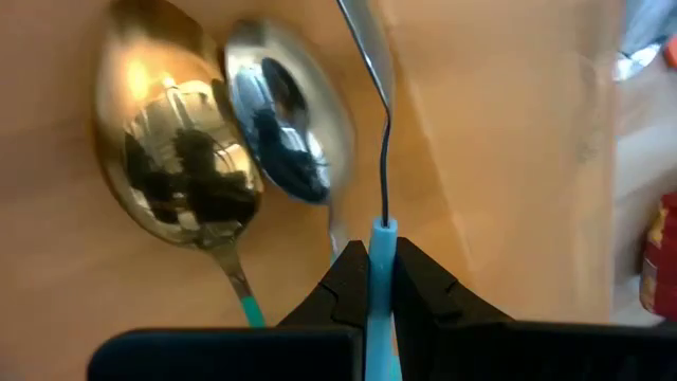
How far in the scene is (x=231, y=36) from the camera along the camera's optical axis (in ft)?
0.29

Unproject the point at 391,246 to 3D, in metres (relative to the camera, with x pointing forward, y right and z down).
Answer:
(0.091, 0.013, 0.014)

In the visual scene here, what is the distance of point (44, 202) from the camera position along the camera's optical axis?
9.6cm

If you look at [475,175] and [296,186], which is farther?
[475,175]

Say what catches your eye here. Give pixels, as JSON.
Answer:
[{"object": "thin metal neck begins", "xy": [385, 199]}]

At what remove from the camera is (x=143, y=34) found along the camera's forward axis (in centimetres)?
8.2

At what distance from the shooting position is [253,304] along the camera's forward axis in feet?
0.43

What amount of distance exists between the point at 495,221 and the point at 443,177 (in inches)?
1.86

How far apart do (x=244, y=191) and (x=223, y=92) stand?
0.03 m

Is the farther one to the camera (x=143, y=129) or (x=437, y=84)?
(x=437, y=84)

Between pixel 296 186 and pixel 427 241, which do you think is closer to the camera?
pixel 296 186

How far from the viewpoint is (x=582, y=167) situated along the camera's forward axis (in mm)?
183

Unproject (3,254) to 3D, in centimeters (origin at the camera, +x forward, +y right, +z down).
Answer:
(9.7, -9.7, 1.7)

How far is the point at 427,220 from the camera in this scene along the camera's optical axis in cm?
15.6

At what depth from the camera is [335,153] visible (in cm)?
10.2

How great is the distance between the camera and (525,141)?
6.25 inches

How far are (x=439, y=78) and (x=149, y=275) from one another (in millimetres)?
126

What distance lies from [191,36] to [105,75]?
2.3 cm
